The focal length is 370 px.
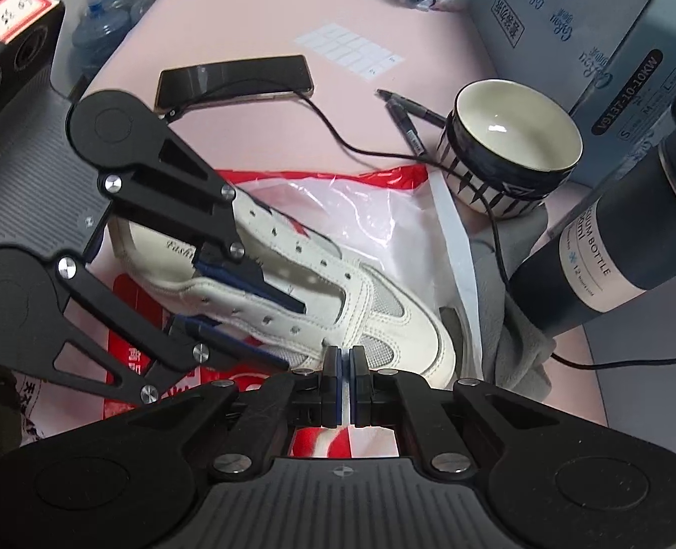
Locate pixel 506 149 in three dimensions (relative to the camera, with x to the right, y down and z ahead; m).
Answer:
(0.148, -0.109, 0.291)

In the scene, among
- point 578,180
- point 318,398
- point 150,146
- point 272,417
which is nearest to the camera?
point 272,417

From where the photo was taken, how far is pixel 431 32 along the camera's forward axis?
1.481 ft

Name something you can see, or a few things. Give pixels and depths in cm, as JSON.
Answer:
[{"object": "phone", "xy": [235, 81], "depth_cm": 33.2}]

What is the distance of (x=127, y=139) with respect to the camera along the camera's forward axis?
134mm

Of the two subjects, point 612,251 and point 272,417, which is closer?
point 272,417

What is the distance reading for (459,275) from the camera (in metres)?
0.238

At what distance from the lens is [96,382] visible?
108 millimetres

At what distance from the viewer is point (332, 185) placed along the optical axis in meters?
0.281

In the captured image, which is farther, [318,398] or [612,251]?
[612,251]

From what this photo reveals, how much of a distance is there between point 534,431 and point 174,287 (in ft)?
0.523

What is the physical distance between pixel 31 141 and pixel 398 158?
28.8 centimetres

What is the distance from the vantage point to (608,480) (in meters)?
0.041

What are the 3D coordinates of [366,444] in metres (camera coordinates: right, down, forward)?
(0.018, 0.107, 0.217)

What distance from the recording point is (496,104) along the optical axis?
294 mm

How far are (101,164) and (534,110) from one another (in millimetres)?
335

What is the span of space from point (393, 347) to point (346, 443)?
7.3cm

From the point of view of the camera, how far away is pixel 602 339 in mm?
259
